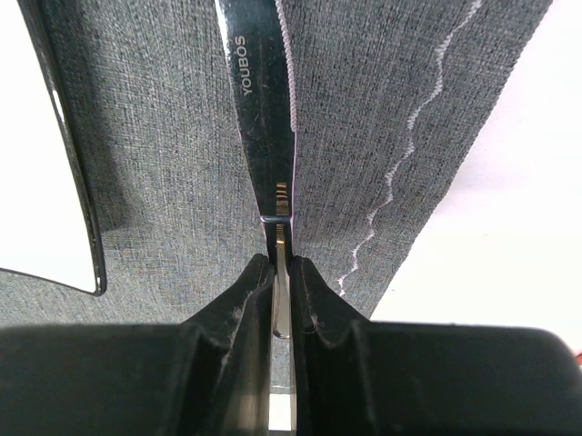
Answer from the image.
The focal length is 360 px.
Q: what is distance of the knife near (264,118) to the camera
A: Approx. 9.9 centimetres
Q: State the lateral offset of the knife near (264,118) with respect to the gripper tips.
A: 0.4 centimetres to the left
